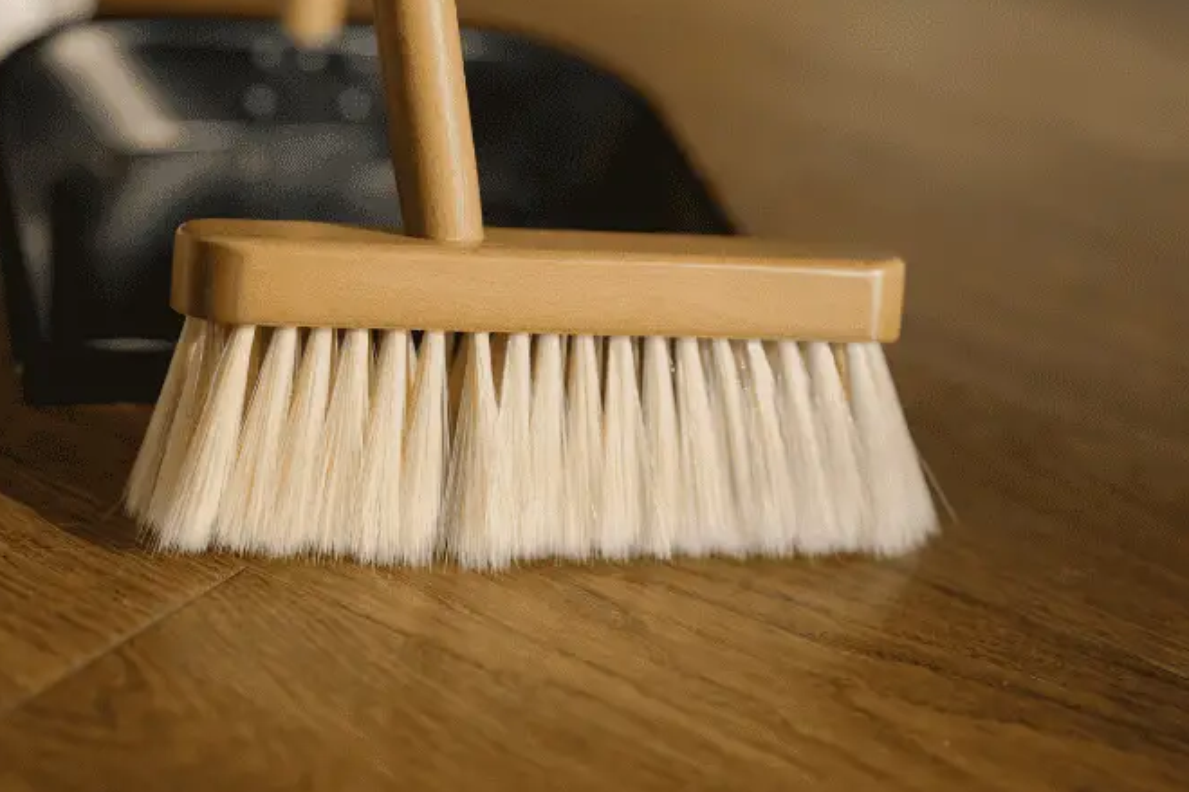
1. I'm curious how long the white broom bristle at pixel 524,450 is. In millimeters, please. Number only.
243
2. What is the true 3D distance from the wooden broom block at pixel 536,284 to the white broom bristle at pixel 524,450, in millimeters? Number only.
54
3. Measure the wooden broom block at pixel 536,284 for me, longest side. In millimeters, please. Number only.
223
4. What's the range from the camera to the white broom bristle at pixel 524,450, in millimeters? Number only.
898
